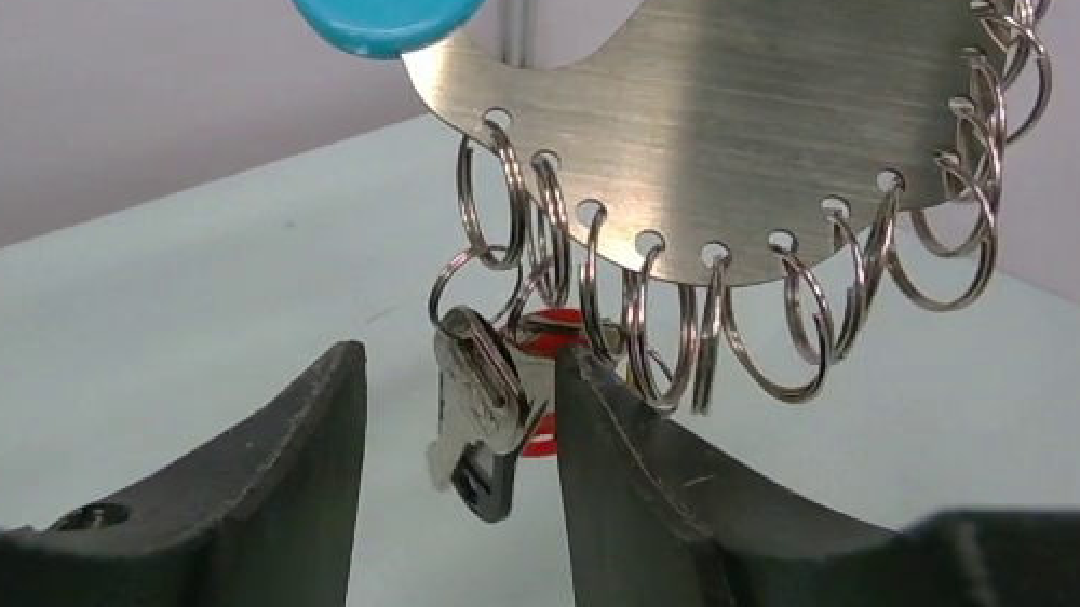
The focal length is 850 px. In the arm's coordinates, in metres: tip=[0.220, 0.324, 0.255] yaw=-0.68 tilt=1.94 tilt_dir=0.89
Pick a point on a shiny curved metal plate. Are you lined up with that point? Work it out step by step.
Shiny curved metal plate: pixel (787, 68)
Spot straight below the gripper: (456, 361)
Gap right in the picture ≈ 0.051 m
Gap up in the picture ≈ 0.007 m
Picture right, in the arm's axes = (cos(yaw), sin(yaw)) = (cos(-0.68), sin(-0.68)) = (0.778, -0.629)
Picture up, in the arm's axes = (-sin(yaw), cos(yaw)) = (0.629, 0.778)
Move = gap right * picture right + gap up * picture up = 0.051 * (0.778, -0.629) + 0.007 * (0.629, 0.778) = (0.044, -0.027) m
Target = tip + move = (0.220, 0.324) + (0.044, -0.027) = (0.264, 0.297) m
Length of the move = sqrt(0.044^2 + (-0.027)^2) = 0.052 m
Lined up (within 0.02 m)? 0.052 >= 0.02, so no
